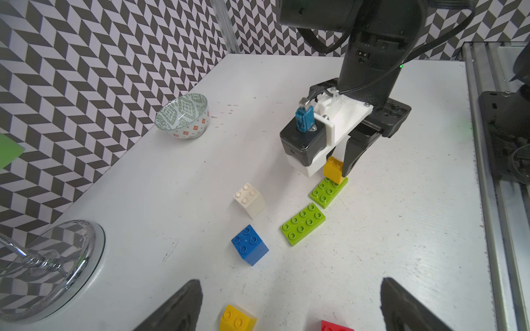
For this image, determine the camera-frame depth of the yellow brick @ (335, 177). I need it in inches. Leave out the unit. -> 11.1
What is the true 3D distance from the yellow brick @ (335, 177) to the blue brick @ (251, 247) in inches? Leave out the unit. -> 6.1
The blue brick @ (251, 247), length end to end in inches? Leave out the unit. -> 1.7
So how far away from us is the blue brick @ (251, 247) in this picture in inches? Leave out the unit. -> 9.2
